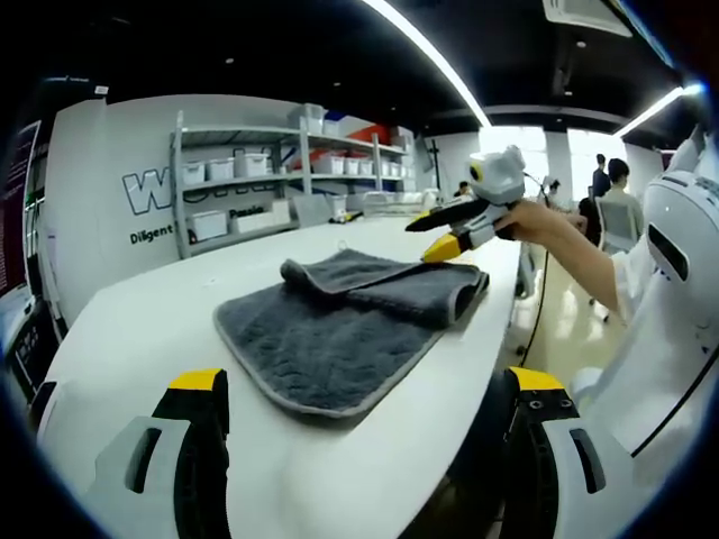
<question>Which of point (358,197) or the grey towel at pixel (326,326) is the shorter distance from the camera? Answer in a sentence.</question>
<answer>The grey towel at pixel (326,326) is in front.</answer>
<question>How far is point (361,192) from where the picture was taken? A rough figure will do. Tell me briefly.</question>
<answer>4.3 m.</answer>
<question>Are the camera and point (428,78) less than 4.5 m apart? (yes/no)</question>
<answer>yes</answer>
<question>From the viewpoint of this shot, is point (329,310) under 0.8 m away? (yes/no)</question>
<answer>yes</answer>
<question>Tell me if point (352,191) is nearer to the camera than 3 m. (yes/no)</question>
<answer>no</answer>
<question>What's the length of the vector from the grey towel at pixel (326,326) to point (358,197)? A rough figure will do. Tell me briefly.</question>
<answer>3.6 m</answer>
